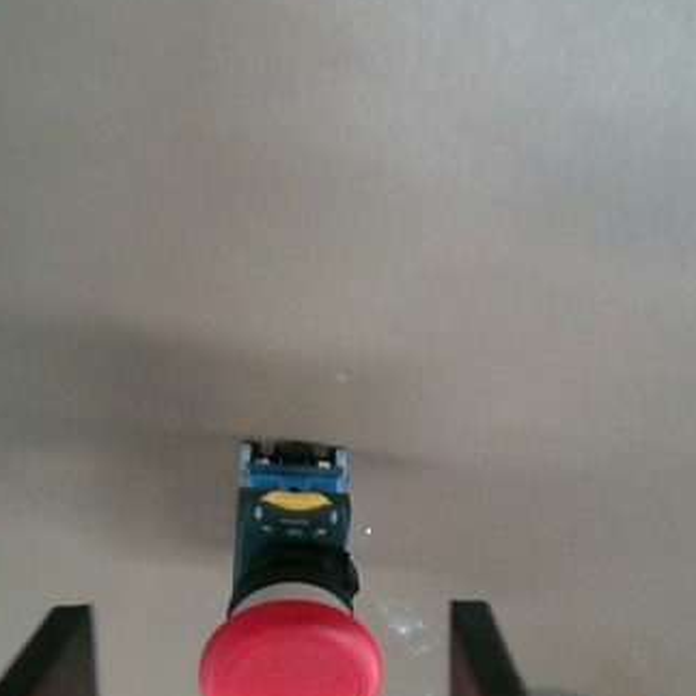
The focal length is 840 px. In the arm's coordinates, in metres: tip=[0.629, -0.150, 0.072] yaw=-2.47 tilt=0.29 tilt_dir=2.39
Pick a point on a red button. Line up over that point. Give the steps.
Red button: at (291, 669)
Spot straight below the gripper: (273, 607)
Offset right in the picture: about 0.003 m
Offset up in the picture: about -0.010 m
Picture right, in the arm's axes = (cos(yaw), sin(yaw)) = (cos(-2.47), sin(-2.47)) = (-0.783, -0.622)
Picture up, in the arm's axes = (-sin(yaw), cos(yaw)) = (0.622, -0.783)
Move = offset right * picture right + offset up * picture up = 0.003 * (-0.783, -0.622) + (-0.010) * (0.622, -0.783) = (-0.009, 0.006) m
Goal = tip + move = (0.629, -0.150) + (-0.009, 0.006) = (0.620, -0.144) m
Distance to move = sqrt((-0.009)^2 + 0.006^2) = 0.011 m
Already lined up (within 0.02 m)? 0.011 < 0.02, so yes
